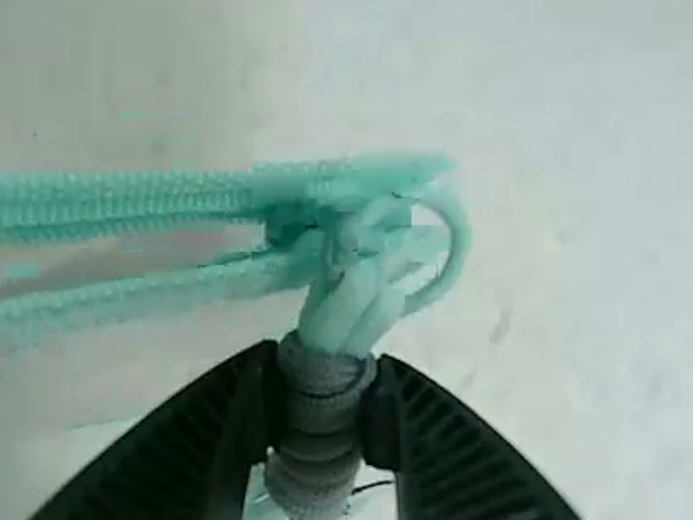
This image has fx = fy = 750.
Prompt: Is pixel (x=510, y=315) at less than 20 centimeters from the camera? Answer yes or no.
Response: No.

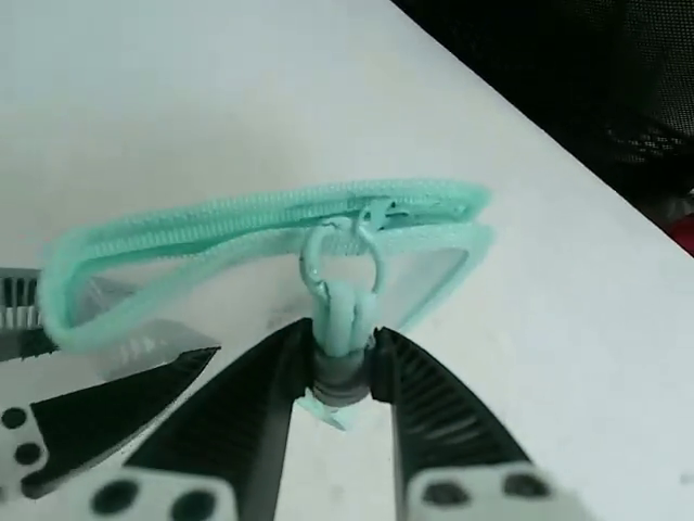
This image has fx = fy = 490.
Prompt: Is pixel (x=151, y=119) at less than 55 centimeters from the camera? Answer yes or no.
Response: Yes.

